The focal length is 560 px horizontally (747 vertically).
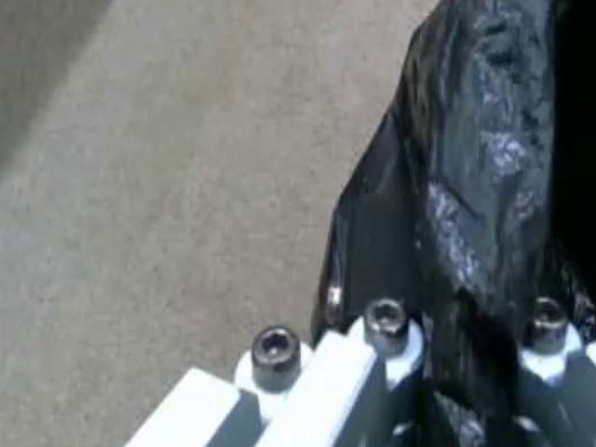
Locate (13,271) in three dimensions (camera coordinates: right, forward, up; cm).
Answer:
(-22.2, 47.5, -2.8)

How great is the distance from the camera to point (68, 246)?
1.574 feet

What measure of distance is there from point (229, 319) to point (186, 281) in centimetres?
4.4

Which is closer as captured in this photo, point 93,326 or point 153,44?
point 93,326

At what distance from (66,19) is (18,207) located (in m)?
0.162

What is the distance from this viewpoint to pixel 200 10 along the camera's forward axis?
0.569 metres

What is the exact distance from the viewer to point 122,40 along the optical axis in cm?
56.1

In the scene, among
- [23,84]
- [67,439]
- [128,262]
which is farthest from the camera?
[23,84]

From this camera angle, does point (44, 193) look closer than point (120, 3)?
Yes

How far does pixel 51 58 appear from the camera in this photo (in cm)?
55.8

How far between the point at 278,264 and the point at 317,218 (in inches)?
1.74

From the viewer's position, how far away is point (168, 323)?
1.465 ft

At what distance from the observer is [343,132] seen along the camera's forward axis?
50.1cm

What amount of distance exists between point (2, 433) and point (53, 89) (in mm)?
236

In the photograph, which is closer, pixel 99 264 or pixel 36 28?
pixel 99 264

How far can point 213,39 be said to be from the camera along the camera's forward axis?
55.3cm

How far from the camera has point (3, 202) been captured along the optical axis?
501 millimetres

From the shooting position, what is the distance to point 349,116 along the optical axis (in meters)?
0.507

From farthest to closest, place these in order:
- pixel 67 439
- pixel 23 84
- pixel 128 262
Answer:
pixel 23 84, pixel 128 262, pixel 67 439

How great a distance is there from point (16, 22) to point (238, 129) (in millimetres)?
248

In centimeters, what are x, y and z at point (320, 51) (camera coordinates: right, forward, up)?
(2.4, 53.7, 12.6)

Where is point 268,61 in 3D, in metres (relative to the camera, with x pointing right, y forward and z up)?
(-0.026, 0.538, 0.117)

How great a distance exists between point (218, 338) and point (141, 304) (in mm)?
66
